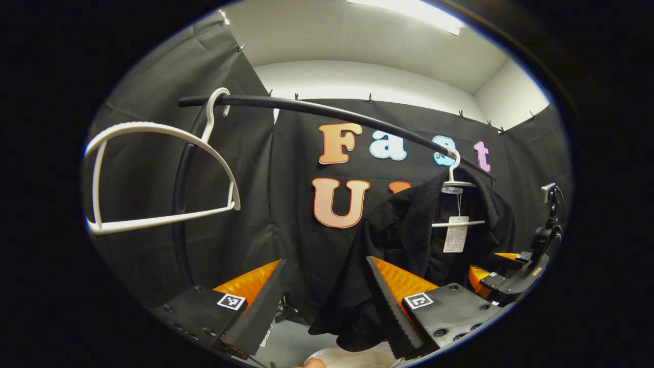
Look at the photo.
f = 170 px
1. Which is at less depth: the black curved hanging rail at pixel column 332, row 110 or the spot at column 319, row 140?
black curved hanging rail at pixel column 332, row 110
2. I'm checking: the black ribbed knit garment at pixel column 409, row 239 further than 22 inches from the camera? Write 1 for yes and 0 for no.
0
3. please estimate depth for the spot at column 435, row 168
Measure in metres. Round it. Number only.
0.79
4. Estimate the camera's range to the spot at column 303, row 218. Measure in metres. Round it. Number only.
0.95
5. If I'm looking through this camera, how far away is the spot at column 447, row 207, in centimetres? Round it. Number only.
28
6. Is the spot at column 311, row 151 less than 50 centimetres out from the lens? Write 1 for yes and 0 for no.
0
